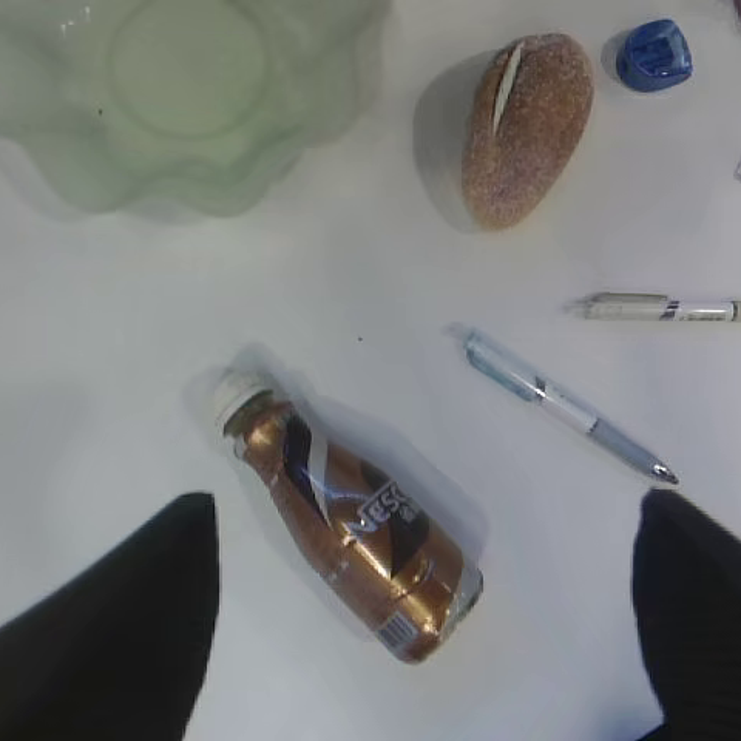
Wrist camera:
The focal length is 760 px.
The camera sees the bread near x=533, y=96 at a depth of 0.39 metres.
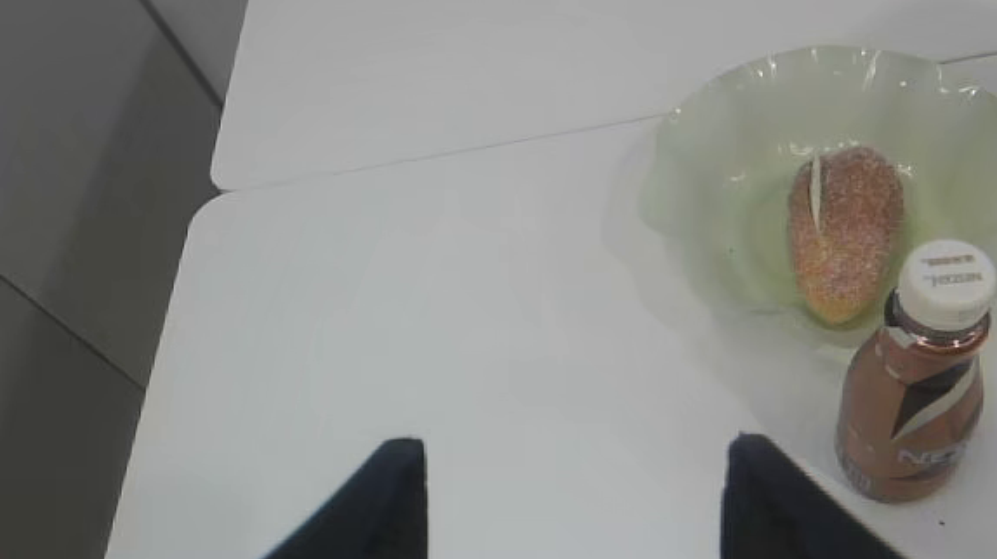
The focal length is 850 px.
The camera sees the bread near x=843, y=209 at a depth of 0.46 metres.
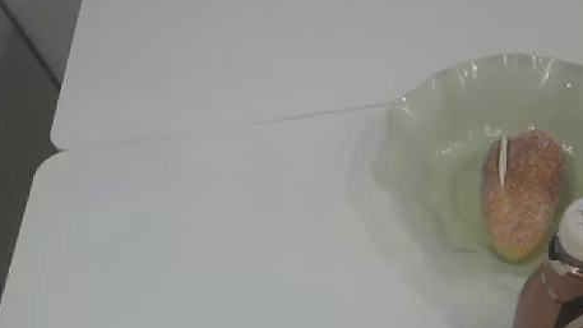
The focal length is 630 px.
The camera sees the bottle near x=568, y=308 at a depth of 0.35 metres.
